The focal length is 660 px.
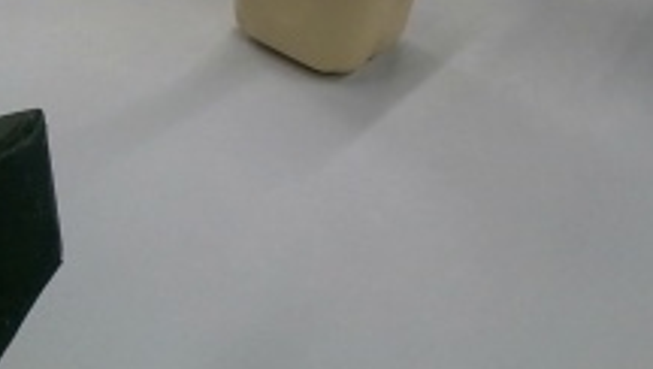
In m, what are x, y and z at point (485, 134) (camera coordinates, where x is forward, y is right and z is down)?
(0.340, 0.082, -0.026)

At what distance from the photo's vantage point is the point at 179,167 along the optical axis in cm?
28.9

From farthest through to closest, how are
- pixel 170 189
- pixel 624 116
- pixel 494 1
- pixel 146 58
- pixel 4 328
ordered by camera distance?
1. pixel 494 1
2. pixel 624 116
3. pixel 146 58
4. pixel 170 189
5. pixel 4 328

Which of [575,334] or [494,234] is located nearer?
[575,334]

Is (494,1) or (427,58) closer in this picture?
(427,58)

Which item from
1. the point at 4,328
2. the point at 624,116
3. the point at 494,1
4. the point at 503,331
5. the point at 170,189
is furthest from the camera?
the point at 494,1

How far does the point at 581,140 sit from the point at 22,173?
32.1cm

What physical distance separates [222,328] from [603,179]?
205 mm

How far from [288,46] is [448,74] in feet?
0.318

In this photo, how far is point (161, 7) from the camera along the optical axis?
38.4 centimetres

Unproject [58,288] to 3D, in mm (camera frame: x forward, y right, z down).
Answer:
(234, -95, 37)

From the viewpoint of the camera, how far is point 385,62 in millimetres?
377

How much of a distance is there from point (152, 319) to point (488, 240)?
142mm

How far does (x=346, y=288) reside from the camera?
25.5 centimetres

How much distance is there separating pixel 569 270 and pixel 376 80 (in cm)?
14.5

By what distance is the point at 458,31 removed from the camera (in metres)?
0.416

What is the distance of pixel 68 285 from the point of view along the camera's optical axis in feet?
0.772

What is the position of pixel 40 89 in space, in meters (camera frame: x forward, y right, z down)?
(0.313, -0.139, -0.046)

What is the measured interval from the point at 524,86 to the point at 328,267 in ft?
0.614

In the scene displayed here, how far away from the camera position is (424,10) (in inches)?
16.93

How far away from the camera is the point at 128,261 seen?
0.814 feet

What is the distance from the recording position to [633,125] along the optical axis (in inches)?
14.48
